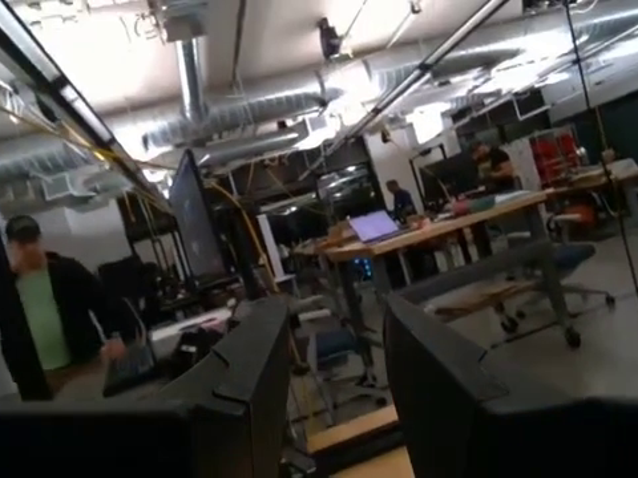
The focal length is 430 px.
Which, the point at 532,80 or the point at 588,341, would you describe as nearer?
the point at 588,341

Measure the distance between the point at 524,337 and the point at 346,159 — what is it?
3.302m

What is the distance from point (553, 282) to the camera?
295.4 centimetres

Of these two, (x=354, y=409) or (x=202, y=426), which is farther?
(x=354, y=409)

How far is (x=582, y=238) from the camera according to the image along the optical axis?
16.839 ft

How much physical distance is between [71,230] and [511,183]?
5.153 m

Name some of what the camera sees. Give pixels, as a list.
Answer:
- green shirt (40, 325)

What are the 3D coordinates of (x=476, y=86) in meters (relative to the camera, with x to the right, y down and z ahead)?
(2.016, -1.960, 5.697)

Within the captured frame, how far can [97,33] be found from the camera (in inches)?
119.83

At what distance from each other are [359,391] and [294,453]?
6.608 feet

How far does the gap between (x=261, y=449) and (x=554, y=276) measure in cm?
328.7

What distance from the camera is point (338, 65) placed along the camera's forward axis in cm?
486.3

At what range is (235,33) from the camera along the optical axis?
12.168ft

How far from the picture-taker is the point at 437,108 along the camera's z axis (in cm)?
570.3

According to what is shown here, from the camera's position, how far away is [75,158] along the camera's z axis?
4.343 m

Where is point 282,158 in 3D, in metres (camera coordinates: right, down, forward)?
(-0.492, -1.058, 5.676)

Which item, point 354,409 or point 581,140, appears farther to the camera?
point 581,140

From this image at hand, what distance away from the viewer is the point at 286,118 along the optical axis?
509.7 centimetres
